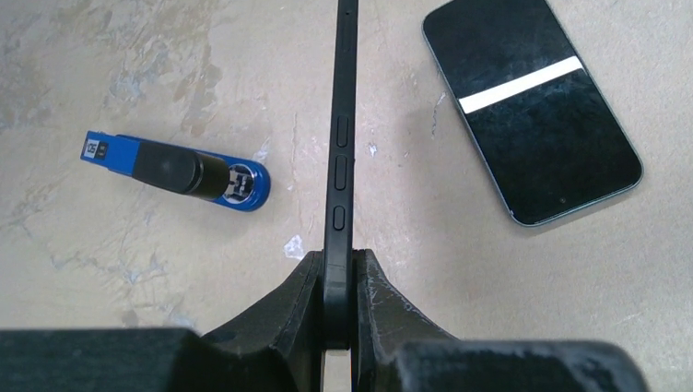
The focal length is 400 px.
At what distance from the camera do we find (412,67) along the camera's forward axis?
0.253 meters

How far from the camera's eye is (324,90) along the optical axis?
0.899 feet

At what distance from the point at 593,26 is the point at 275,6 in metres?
0.215

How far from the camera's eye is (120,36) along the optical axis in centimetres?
35.3

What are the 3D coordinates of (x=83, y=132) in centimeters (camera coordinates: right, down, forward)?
(-23.2, -5.6, 35.7)

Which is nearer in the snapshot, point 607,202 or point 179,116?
point 607,202

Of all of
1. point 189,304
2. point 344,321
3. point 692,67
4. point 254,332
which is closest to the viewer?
point 254,332

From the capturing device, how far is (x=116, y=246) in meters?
0.329

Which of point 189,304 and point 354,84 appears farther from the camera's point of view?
point 189,304

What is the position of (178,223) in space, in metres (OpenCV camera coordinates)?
(-0.128, 0.021, 0.309)

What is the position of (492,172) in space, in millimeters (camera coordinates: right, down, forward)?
(83, -13, 220)

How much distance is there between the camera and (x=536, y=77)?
0.714 ft

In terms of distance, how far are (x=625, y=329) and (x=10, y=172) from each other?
0.509m

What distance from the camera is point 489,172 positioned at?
22.1 cm

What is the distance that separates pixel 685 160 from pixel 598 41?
0.079m

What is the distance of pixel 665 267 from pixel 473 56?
153mm

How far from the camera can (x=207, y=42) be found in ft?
1.038

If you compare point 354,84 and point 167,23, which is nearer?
point 354,84

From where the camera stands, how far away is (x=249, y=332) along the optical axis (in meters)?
0.074

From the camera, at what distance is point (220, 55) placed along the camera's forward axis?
0.310 meters

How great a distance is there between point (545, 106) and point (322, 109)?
141 millimetres

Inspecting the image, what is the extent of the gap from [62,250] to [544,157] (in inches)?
15.25

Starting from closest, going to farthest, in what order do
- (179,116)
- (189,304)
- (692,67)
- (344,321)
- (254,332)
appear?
(254,332) → (344,321) → (692,67) → (189,304) → (179,116)
